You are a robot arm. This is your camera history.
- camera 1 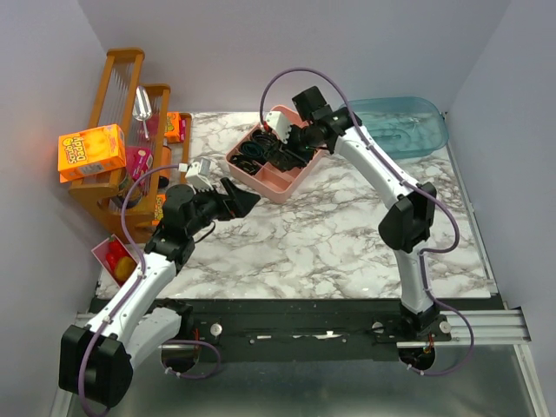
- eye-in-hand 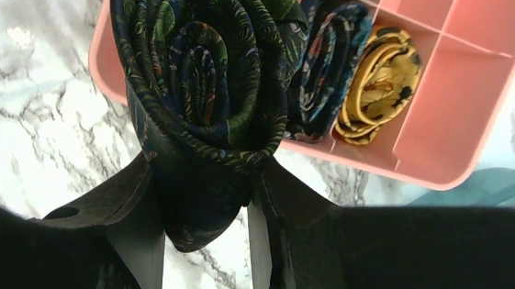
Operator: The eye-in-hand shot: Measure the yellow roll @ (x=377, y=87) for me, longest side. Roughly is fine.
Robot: Best guess, 10 cm.
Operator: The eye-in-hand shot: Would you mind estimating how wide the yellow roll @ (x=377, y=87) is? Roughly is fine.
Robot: It measures about 5 cm.
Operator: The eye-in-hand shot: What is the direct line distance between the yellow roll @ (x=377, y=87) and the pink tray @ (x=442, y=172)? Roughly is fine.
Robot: Around 10 cm.
